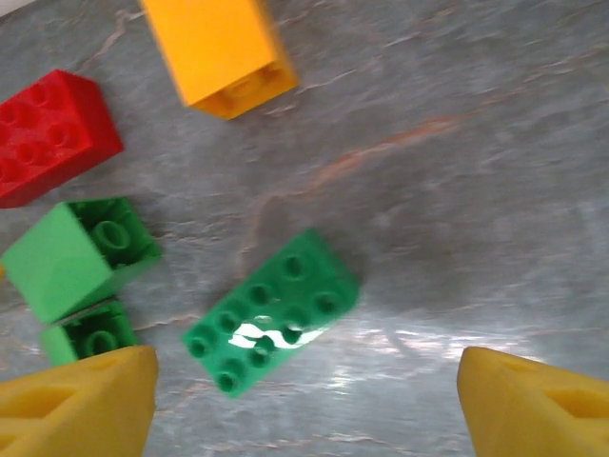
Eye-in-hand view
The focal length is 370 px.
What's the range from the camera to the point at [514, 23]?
I'd say 12.2 cm.
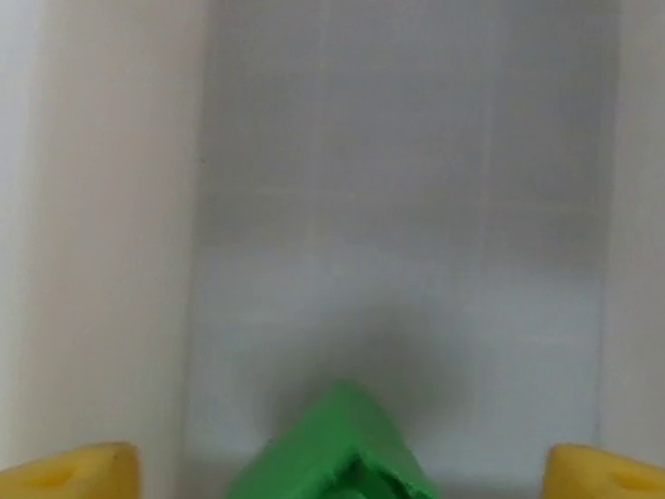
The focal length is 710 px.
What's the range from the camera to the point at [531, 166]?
I'd say 16.7 cm.
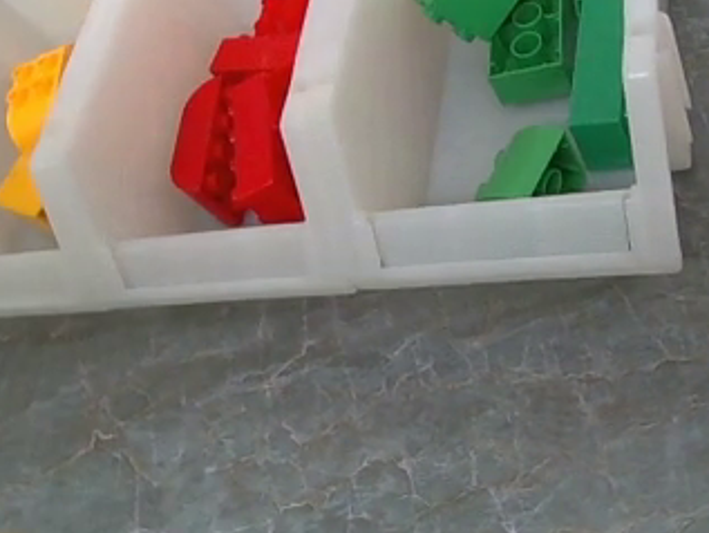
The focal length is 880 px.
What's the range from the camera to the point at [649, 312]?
I'd say 29.7 cm.
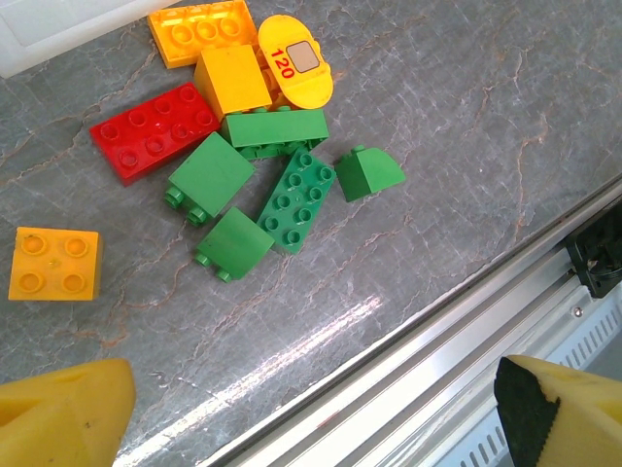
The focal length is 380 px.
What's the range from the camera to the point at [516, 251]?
I'd say 34.7 cm.
